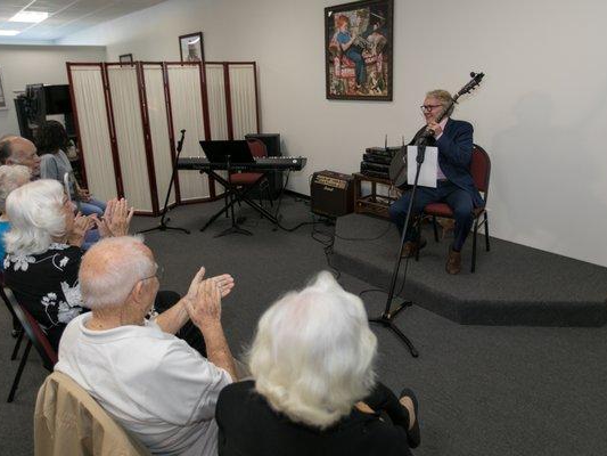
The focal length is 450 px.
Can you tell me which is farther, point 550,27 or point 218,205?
point 218,205

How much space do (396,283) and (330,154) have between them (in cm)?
241

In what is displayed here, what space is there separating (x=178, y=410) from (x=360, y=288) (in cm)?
230

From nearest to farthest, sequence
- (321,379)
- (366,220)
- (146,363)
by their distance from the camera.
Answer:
(321,379) < (146,363) < (366,220)

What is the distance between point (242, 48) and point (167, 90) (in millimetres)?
1481

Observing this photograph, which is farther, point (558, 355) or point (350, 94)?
point (350, 94)

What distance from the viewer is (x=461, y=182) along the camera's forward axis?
10.3 feet

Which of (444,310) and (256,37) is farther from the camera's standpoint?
(256,37)

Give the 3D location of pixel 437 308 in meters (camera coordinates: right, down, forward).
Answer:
(0.86, 0.51, 2.92)

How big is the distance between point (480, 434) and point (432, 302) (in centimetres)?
108

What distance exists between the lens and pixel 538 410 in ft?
6.81

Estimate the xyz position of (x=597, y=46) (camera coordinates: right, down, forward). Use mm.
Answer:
(1868, -1156, 2924)

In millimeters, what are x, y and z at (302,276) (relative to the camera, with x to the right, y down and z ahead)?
(-11, 384, 3583)

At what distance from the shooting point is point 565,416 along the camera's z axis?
2.04 metres

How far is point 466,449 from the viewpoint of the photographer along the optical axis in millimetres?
1879

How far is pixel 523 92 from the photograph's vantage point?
10.9 feet

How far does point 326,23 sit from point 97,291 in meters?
4.25

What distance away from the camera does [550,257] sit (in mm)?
3364

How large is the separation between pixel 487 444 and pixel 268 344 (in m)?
1.42

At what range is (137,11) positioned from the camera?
8.25m

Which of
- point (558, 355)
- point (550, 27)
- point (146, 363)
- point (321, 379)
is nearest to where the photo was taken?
point (321, 379)

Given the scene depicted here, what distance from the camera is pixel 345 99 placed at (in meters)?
4.79

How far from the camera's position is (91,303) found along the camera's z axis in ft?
4.05
